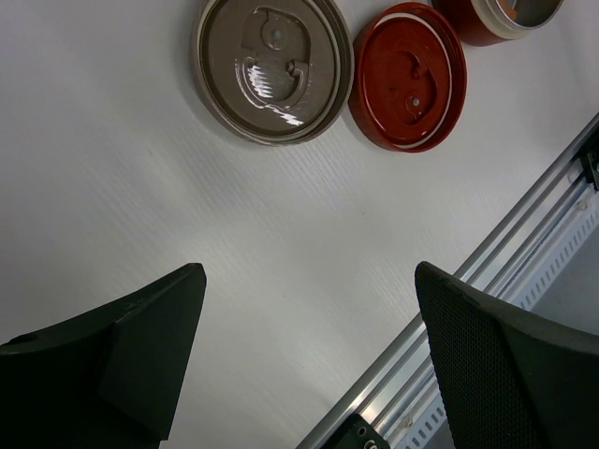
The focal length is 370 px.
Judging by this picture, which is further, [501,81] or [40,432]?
[501,81]

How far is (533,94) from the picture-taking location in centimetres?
39.5

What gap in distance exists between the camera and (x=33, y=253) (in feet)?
0.703

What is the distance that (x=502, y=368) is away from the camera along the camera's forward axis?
0.081 m

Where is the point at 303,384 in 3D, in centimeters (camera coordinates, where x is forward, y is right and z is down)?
(32.1, -0.1, 14.1)

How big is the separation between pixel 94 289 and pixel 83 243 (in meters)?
0.031

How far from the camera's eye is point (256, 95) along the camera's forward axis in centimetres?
25.2

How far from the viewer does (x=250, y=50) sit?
0.803 feet

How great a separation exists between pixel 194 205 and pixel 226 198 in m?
0.023

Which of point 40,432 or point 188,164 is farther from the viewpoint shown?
point 188,164

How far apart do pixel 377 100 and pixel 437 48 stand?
7.9 cm

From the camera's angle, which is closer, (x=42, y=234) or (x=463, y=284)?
(x=463, y=284)

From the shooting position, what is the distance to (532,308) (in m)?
0.459

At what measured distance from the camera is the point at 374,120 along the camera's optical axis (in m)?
0.297

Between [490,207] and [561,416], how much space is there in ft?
1.217

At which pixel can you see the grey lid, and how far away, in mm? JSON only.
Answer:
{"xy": [271, 65], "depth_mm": 256}

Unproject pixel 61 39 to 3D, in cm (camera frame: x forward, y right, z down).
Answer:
(20.3, -13.7, -10.4)

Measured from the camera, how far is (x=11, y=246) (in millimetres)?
209
